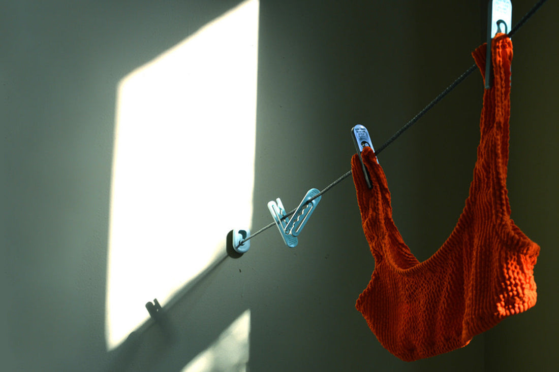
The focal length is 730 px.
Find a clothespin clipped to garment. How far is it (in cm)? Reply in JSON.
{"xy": [359, 145], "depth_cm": 79.6}
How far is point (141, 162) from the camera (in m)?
1.11
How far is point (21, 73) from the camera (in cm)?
103.7
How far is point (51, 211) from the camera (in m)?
1.04
